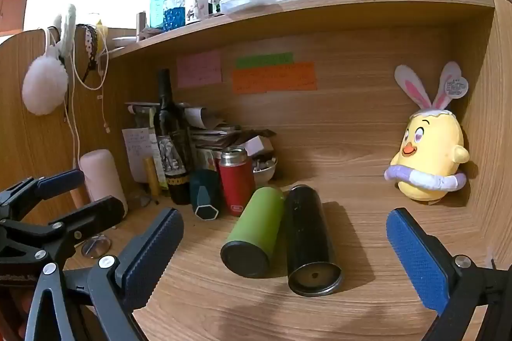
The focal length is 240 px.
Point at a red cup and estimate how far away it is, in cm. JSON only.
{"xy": [235, 164], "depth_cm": 40.9}
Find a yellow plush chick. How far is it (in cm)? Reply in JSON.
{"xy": [432, 145], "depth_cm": 35.7}
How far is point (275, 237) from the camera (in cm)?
32.1
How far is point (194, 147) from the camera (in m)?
0.52
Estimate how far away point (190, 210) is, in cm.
46.6
